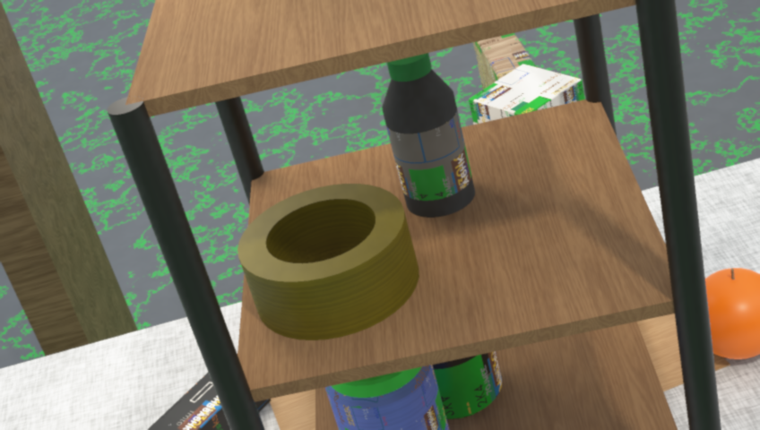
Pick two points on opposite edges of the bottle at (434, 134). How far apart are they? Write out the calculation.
Actual size ≈ 5.1 cm
Endpoints: (391, 144), (461, 128)
Apparent size = √((461 - 391)² + (144 - 128)²) = 72 px
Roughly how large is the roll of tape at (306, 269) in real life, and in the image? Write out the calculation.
Actual size ≈ 11.1 cm
Endpoints: (249, 289), (410, 235)
Apparent size = √((410 - 249)² + (289 - 235)²) = 170 px
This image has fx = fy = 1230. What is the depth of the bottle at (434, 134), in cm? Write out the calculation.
Distance from the camera = focal length · actual size / apparent size = 1230 · 5.1 / 72 = 87.1 cm
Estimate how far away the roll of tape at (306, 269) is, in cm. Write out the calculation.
Distance from the camera = focal length · actual size / apparent size = 1230 · 11.1 / 170 = 80.3 cm
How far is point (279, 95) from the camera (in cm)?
377.5
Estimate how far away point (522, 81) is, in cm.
107.8
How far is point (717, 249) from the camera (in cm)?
115.1
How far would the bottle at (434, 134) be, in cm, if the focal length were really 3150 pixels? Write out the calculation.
Distance from the camera = focal length · actual size / apparent size = 3150 · 5.1 / 72 = 223.1 cm
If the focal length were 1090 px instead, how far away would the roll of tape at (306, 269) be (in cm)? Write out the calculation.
Distance from the camera = focal length · actual size / apparent size = 1090 · 11.1 / 170 = 71.2 cm
